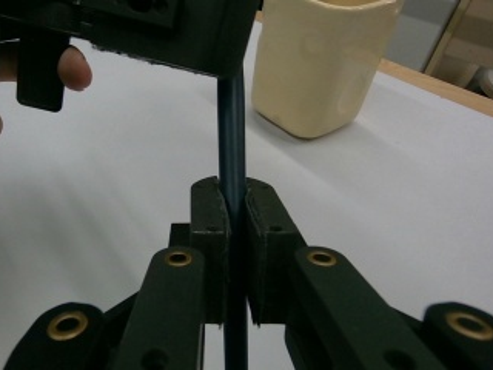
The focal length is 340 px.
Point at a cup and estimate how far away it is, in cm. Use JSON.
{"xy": [324, 37], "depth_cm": 22.6}
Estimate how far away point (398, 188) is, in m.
0.250
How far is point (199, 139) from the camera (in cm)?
29.1
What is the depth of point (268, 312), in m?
0.075
